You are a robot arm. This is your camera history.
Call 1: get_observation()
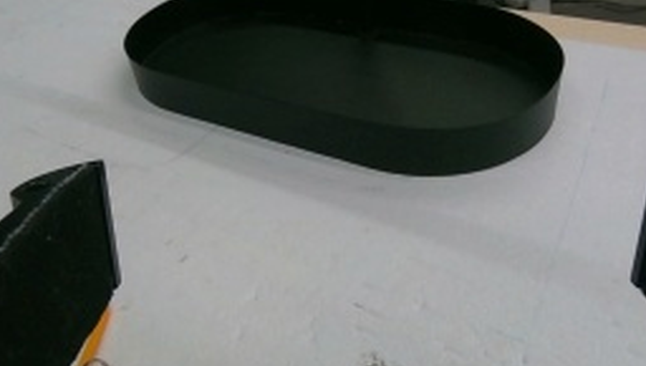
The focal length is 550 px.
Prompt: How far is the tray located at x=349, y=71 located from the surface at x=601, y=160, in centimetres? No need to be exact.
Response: about 16cm

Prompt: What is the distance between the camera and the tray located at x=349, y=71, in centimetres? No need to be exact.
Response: about 37cm

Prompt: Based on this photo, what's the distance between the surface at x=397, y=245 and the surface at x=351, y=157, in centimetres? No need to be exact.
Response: about 6cm

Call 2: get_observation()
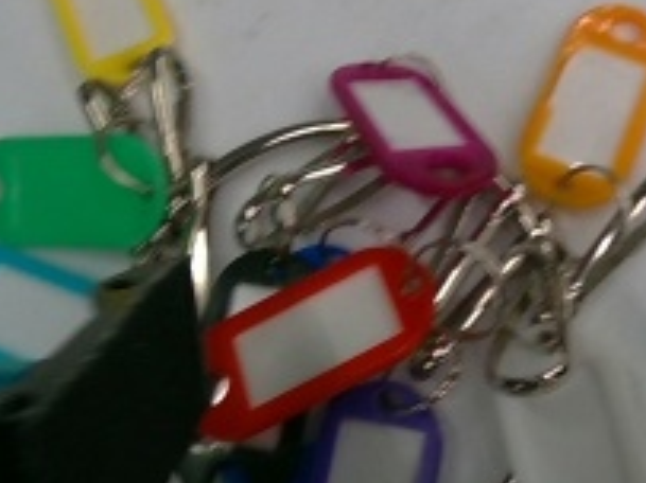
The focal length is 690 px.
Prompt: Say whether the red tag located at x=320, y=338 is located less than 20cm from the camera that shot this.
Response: yes

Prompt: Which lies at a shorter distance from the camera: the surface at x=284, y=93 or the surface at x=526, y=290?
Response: the surface at x=526, y=290

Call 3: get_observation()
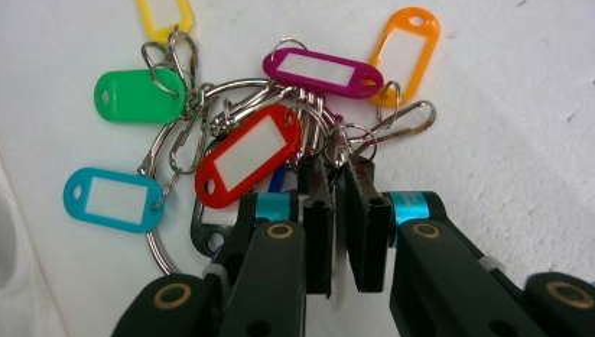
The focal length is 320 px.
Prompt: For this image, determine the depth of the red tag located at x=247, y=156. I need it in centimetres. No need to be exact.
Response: about 12cm

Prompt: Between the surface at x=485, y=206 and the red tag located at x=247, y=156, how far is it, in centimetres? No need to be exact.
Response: about 9cm

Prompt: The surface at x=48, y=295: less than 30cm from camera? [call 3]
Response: yes

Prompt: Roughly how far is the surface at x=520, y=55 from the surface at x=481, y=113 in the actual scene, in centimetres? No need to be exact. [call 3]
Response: about 3cm

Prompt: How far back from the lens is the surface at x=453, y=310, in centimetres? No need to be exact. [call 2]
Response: about 12cm

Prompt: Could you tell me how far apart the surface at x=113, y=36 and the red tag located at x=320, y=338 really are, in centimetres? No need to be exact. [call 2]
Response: about 9cm

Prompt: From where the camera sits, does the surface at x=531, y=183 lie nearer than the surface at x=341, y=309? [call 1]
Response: no

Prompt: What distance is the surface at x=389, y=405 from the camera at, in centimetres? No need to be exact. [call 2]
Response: about 12cm

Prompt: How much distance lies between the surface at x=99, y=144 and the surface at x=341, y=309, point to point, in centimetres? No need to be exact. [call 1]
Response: about 19cm

